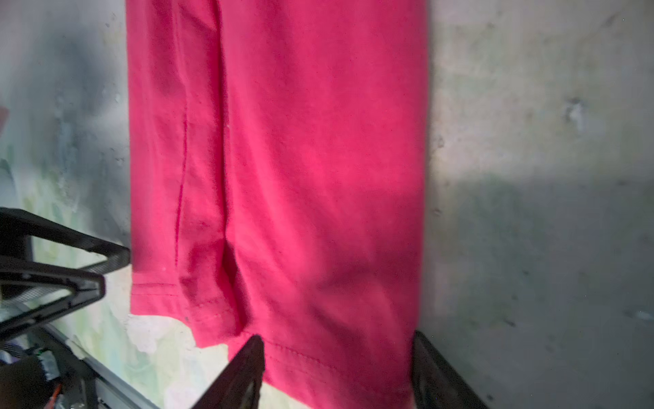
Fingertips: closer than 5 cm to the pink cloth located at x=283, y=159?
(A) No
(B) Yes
A
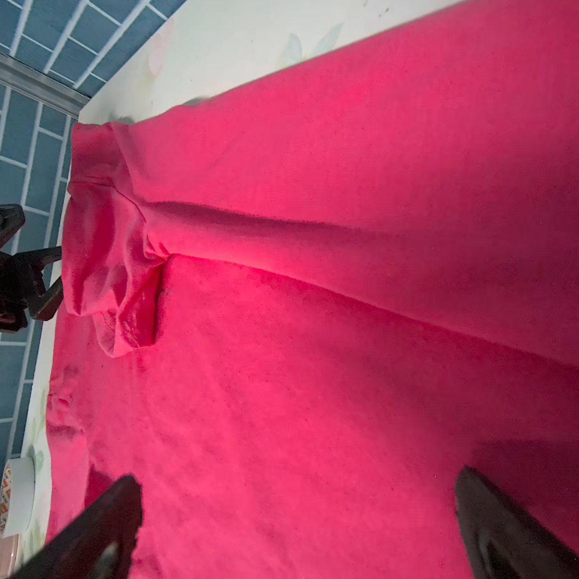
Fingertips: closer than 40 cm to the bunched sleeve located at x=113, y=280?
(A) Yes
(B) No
A
